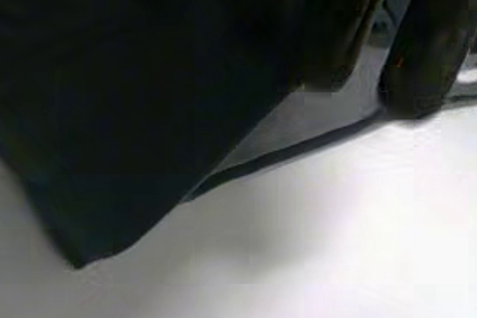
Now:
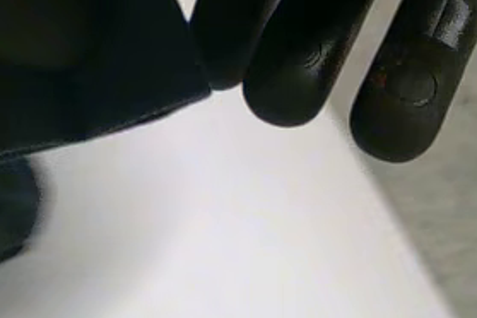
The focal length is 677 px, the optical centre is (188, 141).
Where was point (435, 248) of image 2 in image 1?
out of view
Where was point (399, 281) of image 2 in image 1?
out of view
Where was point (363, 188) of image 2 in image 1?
out of view
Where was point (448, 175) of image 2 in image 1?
out of view
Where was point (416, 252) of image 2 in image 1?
out of view
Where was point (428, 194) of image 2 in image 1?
out of view
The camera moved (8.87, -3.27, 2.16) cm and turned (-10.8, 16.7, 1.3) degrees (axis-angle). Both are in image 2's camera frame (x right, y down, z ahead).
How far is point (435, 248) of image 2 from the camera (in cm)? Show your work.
Same point in image 1: out of view, so can't triangulate
Depth by eye: about 61.2 cm
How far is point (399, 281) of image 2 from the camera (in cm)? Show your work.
Same point in image 1: out of view, so can't triangulate
Depth by eye: about 57.7 cm
